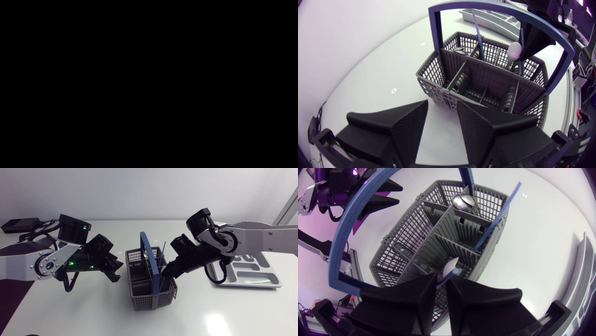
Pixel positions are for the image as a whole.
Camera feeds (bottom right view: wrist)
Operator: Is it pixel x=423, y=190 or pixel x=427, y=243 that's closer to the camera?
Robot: pixel x=427, y=243
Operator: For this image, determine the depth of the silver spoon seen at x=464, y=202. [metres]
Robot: 0.158 meters
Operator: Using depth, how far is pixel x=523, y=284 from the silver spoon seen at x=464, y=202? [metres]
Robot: 0.207 meters
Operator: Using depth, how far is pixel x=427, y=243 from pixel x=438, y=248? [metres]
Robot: 0.029 meters
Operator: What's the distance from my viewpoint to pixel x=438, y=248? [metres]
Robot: 0.177 meters
